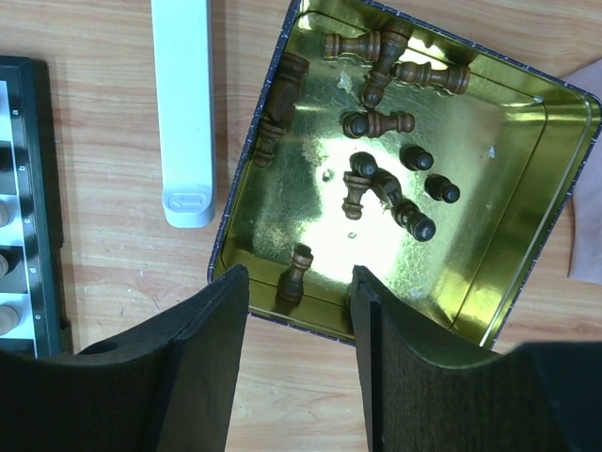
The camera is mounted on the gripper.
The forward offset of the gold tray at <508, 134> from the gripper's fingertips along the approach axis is 5 inches.
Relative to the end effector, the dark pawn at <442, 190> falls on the right.
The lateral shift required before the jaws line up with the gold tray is 5 inches to the right.
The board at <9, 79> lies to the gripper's left.
